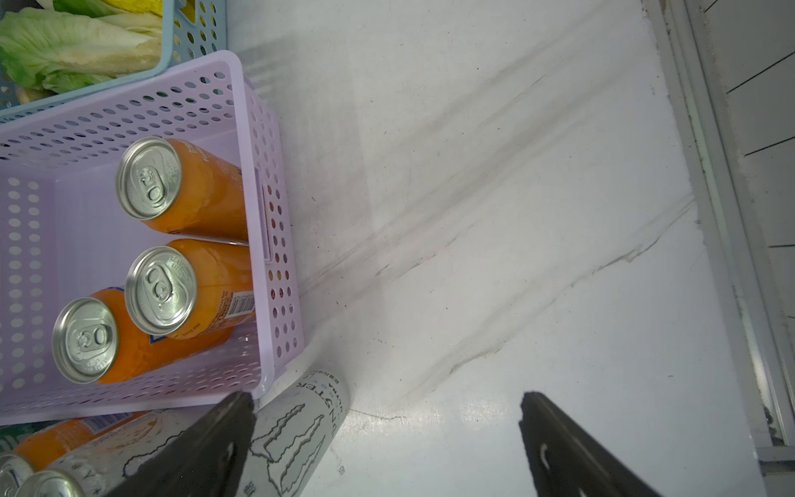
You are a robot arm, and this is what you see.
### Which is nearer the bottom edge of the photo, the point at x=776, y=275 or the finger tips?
the finger tips

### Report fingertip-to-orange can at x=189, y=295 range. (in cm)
15.4

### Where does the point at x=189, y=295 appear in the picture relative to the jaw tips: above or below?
above

